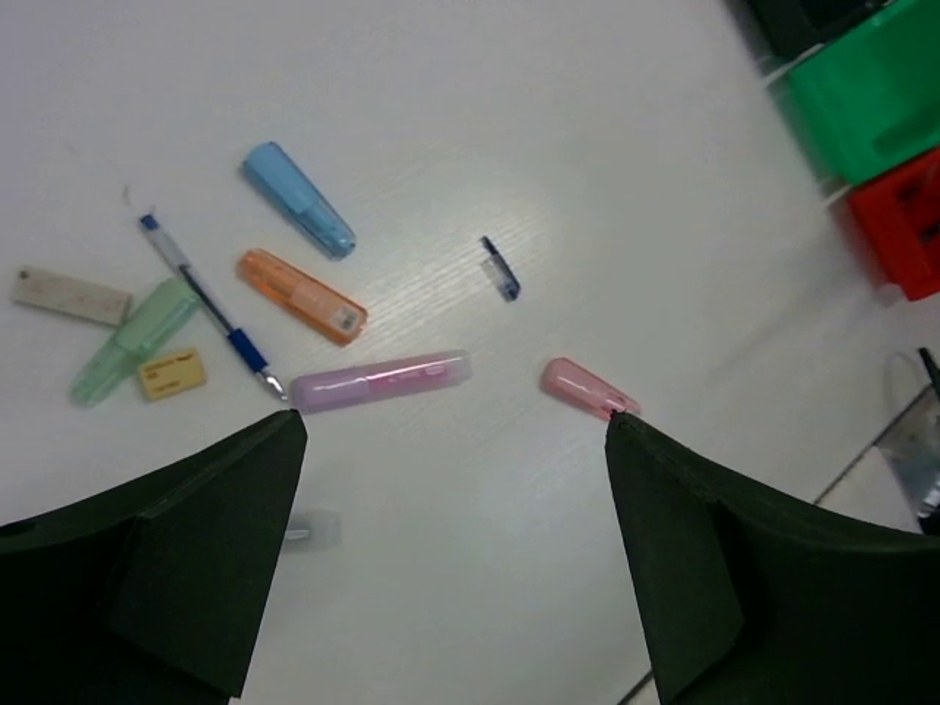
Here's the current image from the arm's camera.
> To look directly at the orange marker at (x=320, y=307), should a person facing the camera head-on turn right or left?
right
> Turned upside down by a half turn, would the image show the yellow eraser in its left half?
no
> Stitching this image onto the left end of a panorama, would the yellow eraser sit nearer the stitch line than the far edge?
no
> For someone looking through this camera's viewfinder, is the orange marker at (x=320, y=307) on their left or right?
left
